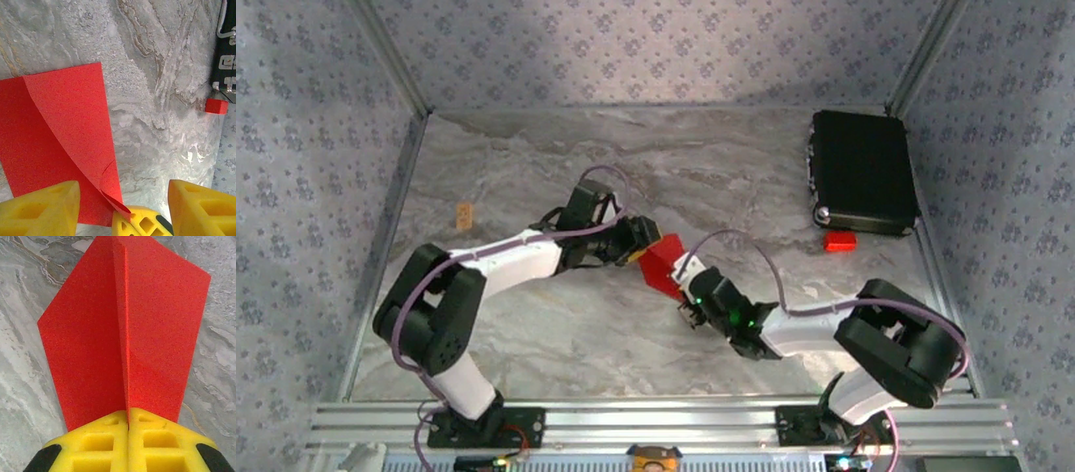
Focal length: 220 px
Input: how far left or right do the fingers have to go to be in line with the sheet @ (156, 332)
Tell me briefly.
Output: 0.019 metres right or so.
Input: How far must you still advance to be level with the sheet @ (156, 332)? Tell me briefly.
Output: 0.062 metres more.
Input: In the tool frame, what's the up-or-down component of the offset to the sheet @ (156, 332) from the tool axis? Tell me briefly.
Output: Move 0.014 metres up.
